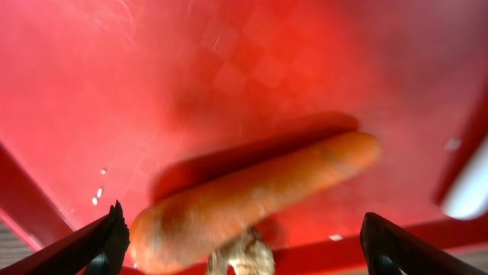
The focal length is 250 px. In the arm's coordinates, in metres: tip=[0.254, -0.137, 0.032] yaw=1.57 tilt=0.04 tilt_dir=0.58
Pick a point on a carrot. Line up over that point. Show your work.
Carrot: at (258, 194)
Going straight down, the gripper lands at: (241, 193)
Gap right in the picture ≈ 0.008 m
Gap up in the picture ≈ 0.000 m
Picture right, in the arm's axes = (cos(yaw), sin(yaw)) = (cos(1.57), sin(1.57)) = (0.001, 1.000)
Picture up, in the arm's axes = (-sin(yaw), cos(yaw)) = (-1.000, 0.001)
Move = gap right × picture right + gap up × picture up = 0.008 × (0.001, 1.000) + 0.000 × (-1.000, 0.001) = (0.000, 0.008) m
New position = tip + move = (0.254, -0.137) + (0.000, 0.008) = (0.254, -0.129) m
Distance to move = √(0.000² + 0.008²) = 0.008 m
Lined up to begin with (within 0.02 m)? 0.008 < 0.02, so yes
